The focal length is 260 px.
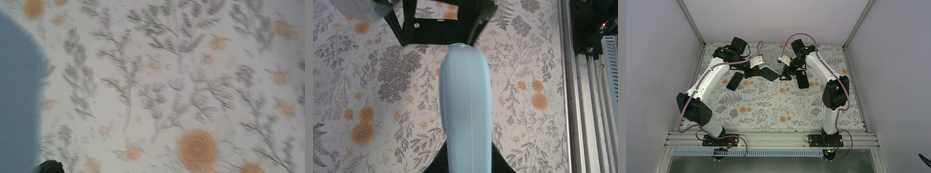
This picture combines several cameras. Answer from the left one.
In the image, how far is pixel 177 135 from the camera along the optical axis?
0.843ft

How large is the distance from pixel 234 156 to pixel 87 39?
201 millimetres

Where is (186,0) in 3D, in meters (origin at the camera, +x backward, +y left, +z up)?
(-0.267, -0.036, 0.090)

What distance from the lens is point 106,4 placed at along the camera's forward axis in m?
0.297

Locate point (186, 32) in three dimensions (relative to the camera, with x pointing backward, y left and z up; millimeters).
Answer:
(-263, -36, 55)

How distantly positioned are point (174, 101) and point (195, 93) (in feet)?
0.074

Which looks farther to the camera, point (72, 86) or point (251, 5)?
point (72, 86)

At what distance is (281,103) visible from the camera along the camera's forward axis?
8.94 inches

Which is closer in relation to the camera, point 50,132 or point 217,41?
point 217,41

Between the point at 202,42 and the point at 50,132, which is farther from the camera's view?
the point at 50,132

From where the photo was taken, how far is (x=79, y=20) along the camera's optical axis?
0.307 metres

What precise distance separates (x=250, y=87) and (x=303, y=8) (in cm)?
9.1

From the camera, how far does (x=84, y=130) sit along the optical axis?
291mm

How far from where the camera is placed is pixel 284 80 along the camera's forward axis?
0.748 ft

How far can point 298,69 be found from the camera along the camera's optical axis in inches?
8.85

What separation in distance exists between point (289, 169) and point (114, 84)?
19.1 cm

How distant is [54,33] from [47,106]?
85 millimetres

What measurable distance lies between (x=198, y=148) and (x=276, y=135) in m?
0.074

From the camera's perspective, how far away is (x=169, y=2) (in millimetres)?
273

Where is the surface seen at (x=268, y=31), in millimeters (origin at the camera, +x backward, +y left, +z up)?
(-237, -113, 54)

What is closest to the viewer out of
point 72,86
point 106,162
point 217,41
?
point 217,41

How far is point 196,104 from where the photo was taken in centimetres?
25.3

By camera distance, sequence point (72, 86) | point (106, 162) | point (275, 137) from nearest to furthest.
point (275, 137) → point (106, 162) → point (72, 86)
